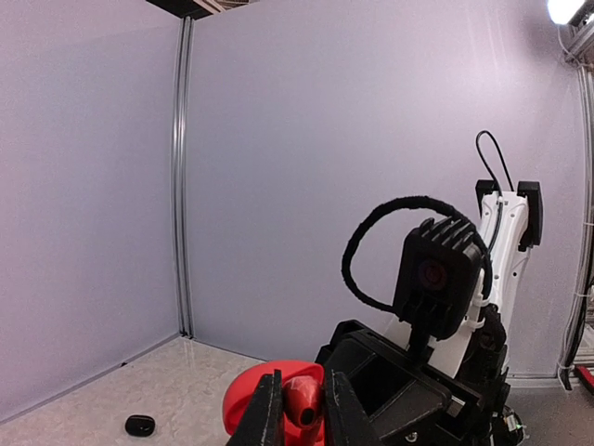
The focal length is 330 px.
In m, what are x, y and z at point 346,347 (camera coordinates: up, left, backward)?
(-0.064, -0.025, -0.161)

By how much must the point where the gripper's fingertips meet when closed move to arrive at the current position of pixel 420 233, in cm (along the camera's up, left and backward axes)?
(4.6, -5.1, -3.9)

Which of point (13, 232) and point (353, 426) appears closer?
point (353, 426)

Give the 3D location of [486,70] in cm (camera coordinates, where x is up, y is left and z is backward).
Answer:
(32.3, -39.7, -56.0)

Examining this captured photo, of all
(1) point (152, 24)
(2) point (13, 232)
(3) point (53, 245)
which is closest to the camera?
(2) point (13, 232)

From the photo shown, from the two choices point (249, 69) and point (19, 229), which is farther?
point (249, 69)

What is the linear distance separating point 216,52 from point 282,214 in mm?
491

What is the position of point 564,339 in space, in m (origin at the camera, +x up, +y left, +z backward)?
(-0.260, -0.599, -0.533)

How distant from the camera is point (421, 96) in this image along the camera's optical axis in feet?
2.050

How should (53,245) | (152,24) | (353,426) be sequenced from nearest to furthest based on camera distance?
(353,426) → (53,245) → (152,24)

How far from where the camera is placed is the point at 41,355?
0.494m

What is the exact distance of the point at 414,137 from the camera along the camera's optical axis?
0.644 metres

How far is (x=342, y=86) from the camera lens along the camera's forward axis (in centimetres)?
69.2

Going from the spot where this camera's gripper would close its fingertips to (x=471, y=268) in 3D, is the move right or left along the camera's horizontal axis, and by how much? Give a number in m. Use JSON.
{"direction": "right", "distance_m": 0.070}

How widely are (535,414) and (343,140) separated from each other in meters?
0.707

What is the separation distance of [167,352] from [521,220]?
80.7 centimetres

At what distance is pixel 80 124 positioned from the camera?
0.581 m

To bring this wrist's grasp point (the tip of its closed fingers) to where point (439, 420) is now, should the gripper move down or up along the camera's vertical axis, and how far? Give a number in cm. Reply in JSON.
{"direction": "down", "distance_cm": 5.3}

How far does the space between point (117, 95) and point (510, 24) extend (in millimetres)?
916

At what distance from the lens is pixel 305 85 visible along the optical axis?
28.55 inches

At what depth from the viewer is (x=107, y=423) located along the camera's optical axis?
452mm

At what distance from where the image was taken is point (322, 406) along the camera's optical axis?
0.086 m

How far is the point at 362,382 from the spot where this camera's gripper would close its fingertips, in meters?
0.070

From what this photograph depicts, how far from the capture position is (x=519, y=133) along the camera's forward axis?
1.808 feet

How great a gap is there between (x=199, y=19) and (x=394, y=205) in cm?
94.5

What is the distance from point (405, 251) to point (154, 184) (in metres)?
0.803
